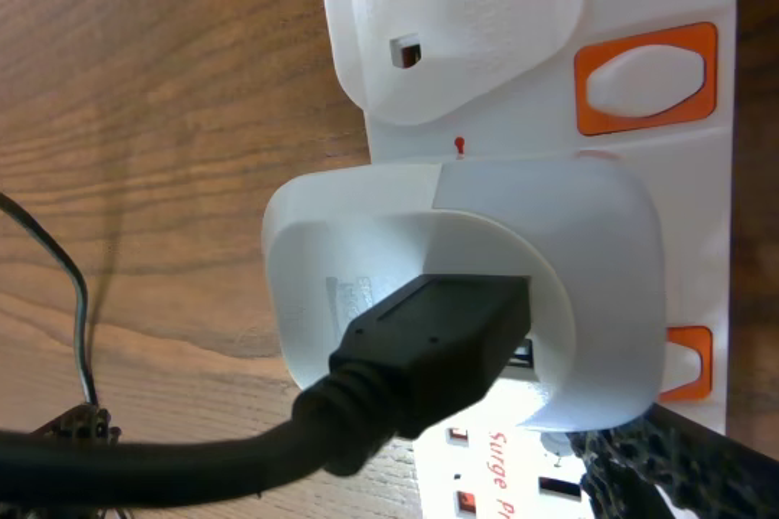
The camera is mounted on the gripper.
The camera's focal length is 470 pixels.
(1) 3 cm forward along the gripper axis — would that still leave it short of the switch at pixel [651, 77]? True or false?
Solution: false
(2) The white adapter at pixel [378, 224]: lateral and vertical shift needed to align the TCP? Give it in cm. Positive means left and up.
Solution: (-0.9, 4.5)
(3) Would you need to slide right to line up with the switch at pixel [651, 77]? True or false?
Solution: true
(4) Tell me how far into the scene the white adapter at pixel [378, 224] sits, measured from the camera. Give it in cm.
Solution: 7.3
(5) On the wrist camera, does the arm need to shift up or down to be pointed dead at the switch at pixel [651, 77]?
Solution: up
